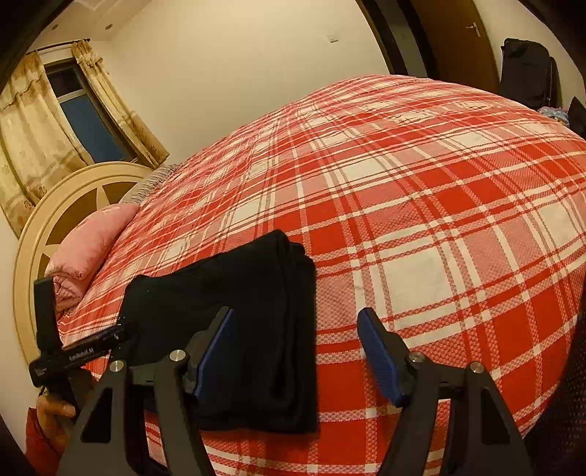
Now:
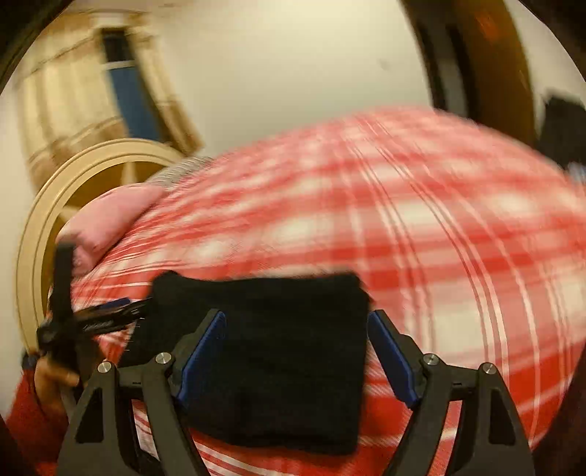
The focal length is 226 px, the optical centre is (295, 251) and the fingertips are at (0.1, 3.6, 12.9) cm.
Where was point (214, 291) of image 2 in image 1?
[173, 283]
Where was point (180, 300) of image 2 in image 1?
[148, 300]
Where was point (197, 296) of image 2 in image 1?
[162, 292]
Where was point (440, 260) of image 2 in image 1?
[391, 211]
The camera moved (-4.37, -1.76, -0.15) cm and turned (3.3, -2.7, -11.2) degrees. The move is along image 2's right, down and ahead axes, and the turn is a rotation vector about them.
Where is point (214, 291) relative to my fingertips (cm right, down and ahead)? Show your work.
Same point in image 1: (173, 283)
Lens distortion: too large to triangulate
Estimated depth ~ 21.9 cm
Right of the camera ~ -8.4 cm
Down from the camera ~ 4.1 cm
Offset = (right, down, depth) - fingertips = (-8.4, 4.1, 21.9) - (0.1, 3.6, 12.9) = (-8.5, 0.5, 9.0) cm
If I closed now, would that point be between the fingertips? no
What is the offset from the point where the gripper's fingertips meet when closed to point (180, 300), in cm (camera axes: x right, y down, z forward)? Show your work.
Same point in image 1: (148, 300)
Lens distortion: too large to triangulate
Estimated depth ~ 22.9 cm
Right of the camera ~ -13.1 cm
Down from the camera ~ 5.5 cm
Offset = (right, down, depth) - fingertips = (-13.1, 5.5, 22.9) - (0.1, 3.6, 12.9) = (-13.2, 1.9, 10.0) cm
If I closed now, would that point be between the fingertips? no
